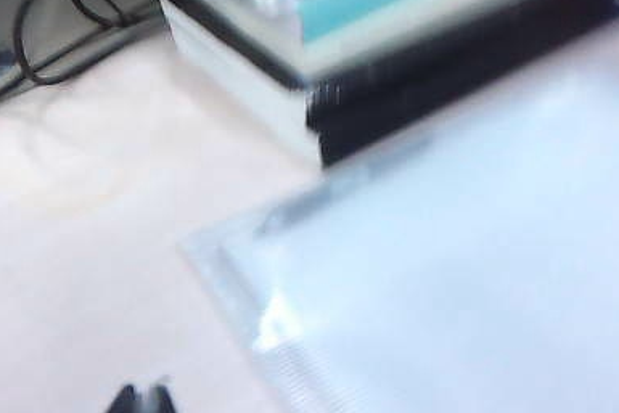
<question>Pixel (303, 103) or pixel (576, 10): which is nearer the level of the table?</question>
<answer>pixel (576, 10)</answer>
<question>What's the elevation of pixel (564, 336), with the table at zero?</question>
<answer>0.0 cm</answer>
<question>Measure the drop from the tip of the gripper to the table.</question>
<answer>23.4 cm</answer>
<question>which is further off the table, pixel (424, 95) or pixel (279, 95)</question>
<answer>pixel (279, 95)</answer>
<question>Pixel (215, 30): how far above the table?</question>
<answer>4.5 cm</answer>
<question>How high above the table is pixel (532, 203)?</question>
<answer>0.0 cm</answer>
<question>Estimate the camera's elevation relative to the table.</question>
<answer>31.9 cm</answer>
